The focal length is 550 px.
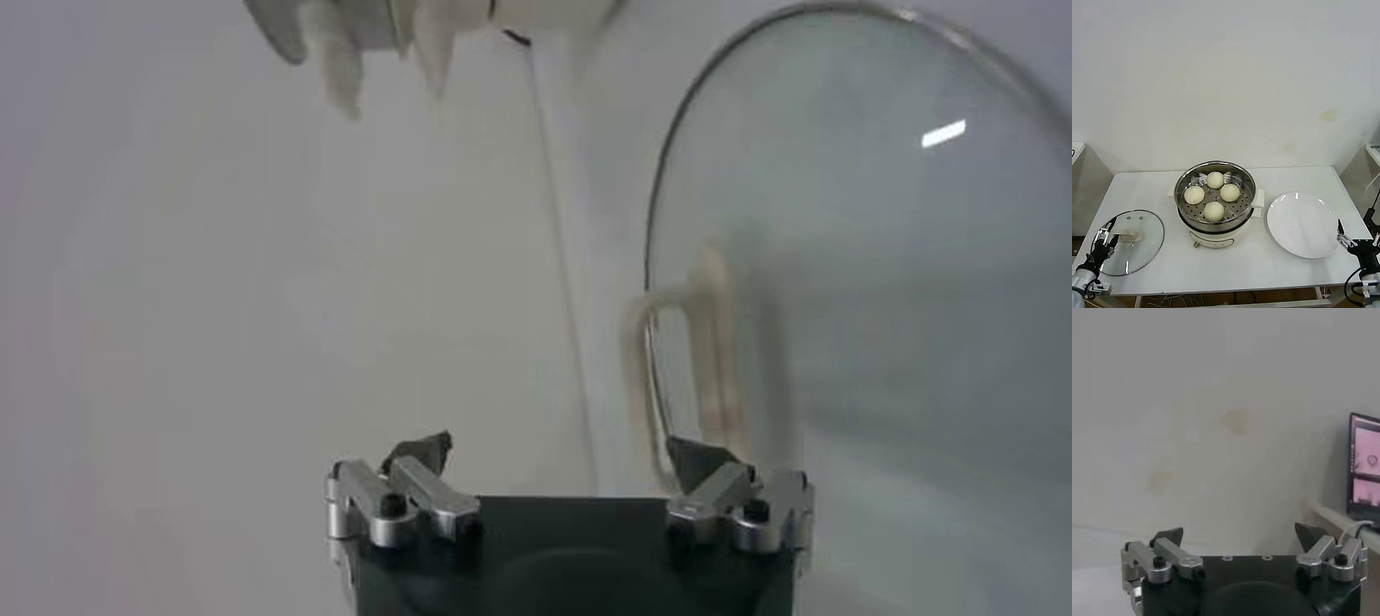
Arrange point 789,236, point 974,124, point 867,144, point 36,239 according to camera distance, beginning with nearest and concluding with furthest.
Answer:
point 974,124, point 867,144, point 789,236, point 36,239

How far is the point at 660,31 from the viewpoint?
1.045ft

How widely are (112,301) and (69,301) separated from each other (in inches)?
1.57

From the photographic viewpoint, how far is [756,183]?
26.2cm

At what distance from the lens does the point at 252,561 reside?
569mm

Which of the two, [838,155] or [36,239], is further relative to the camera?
[36,239]

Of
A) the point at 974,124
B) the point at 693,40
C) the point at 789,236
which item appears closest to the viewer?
the point at 974,124

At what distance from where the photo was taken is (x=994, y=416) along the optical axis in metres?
0.166

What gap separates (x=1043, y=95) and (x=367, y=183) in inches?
21.98

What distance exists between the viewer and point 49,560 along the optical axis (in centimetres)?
54.1

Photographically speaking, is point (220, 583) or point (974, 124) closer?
point (974, 124)

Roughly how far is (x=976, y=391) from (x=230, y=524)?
63.6cm

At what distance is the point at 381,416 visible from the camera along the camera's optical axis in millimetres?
593

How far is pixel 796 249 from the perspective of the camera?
241 millimetres

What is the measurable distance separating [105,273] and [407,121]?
1.133 ft

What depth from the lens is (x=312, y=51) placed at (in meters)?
0.295

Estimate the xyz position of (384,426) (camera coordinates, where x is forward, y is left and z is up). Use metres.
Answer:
(0.593, 0.166, -0.125)

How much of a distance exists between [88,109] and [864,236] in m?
0.698

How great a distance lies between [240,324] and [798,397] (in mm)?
536

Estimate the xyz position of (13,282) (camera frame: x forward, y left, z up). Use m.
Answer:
(0.542, 0.523, 0.028)

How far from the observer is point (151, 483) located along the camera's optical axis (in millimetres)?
556

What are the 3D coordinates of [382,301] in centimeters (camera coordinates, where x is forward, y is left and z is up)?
(59.5, 16.8, 1.0)
